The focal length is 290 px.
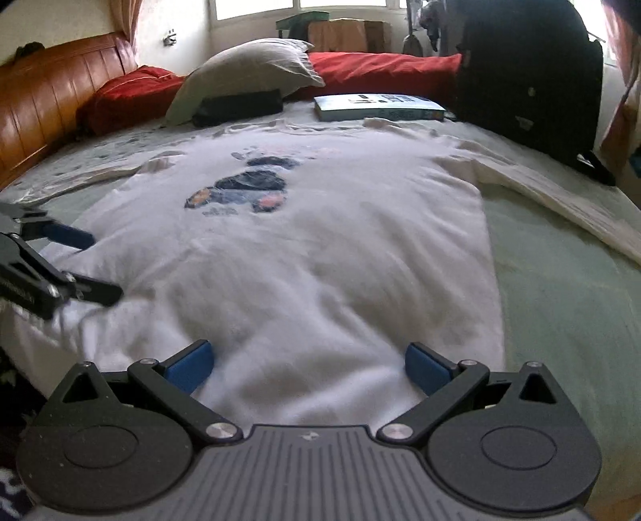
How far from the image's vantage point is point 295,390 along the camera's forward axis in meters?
0.129

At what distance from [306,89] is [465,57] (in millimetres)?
426

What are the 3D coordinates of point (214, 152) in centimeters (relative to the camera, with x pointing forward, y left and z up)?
(37.9, 13.3, 17.2)

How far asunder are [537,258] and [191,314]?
0.820 feet

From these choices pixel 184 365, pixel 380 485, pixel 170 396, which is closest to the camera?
pixel 380 485

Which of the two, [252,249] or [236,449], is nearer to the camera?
[236,449]

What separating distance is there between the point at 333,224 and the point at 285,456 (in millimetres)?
182

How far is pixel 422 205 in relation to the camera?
0.750 feet

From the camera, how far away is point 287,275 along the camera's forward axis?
0.180 m

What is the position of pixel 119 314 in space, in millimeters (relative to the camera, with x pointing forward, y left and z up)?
(166, 124, -25)

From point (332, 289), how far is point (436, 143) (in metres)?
0.308

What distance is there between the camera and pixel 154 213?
0.855 ft

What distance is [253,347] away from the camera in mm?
145

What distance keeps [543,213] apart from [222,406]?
0.329 meters

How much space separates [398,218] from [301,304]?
10.5 cm

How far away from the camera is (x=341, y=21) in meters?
1.326

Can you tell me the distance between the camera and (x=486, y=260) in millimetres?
175

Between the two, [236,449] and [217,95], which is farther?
[217,95]

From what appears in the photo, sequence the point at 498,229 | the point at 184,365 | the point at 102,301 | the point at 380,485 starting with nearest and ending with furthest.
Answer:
the point at 380,485, the point at 184,365, the point at 102,301, the point at 498,229

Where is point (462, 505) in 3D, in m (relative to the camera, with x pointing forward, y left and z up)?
(0.033, -0.025, -0.038)

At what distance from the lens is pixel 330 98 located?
1.950ft

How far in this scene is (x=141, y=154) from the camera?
1.509 ft

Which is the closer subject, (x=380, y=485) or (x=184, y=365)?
(x=380, y=485)
